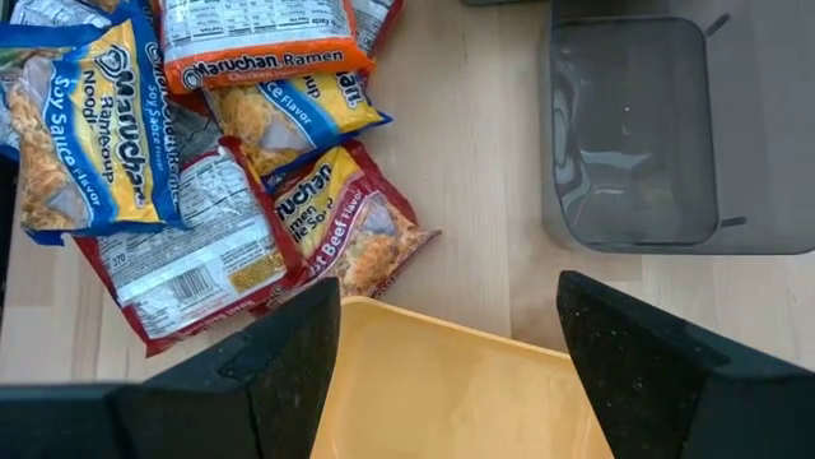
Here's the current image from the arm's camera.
Question: What's the depth to the tray at pixel (445,381)? In centimetres, please. Tell me briefly.
Answer: The tray at pixel (445,381) sits about 29.4 cm away.

Question: tell me up or down in the wrist image to point at the tray at pixel (445,381)
Tell me briefly.
Answer: Nudge it down.

